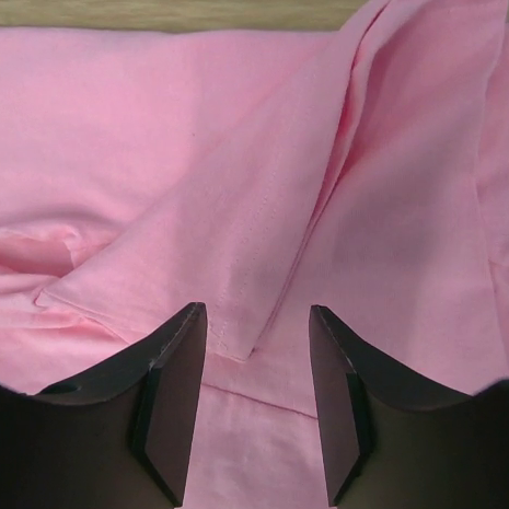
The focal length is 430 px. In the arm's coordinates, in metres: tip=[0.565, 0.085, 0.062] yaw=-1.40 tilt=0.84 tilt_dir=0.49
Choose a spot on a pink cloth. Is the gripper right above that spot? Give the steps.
Pink cloth: at (401, 170)
Where the gripper would land: (285, 296)
Gap right in the picture ≈ 0.045 m
Gap up in the picture ≈ 0.051 m
Picture right, in the arm's axes = (cos(yaw), sin(yaw)) = (cos(-1.40), sin(-1.40)) = (0.170, -0.985)
Picture up, in the arm's axes = (-sin(yaw), cos(yaw)) = (0.985, 0.170)
Move = gap right × picture right + gap up × picture up = 0.045 × (0.170, -0.985) + 0.051 × (0.985, 0.170) = (0.058, -0.036) m
Goal = tip + move = (0.565, 0.085) + (0.058, -0.036) = (0.623, 0.049) m
Distance to move = √(0.058² + (-0.036)²) = 0.068 m
Lined up (within 0.02 m)? 0.068 ≥ 0.02, so no
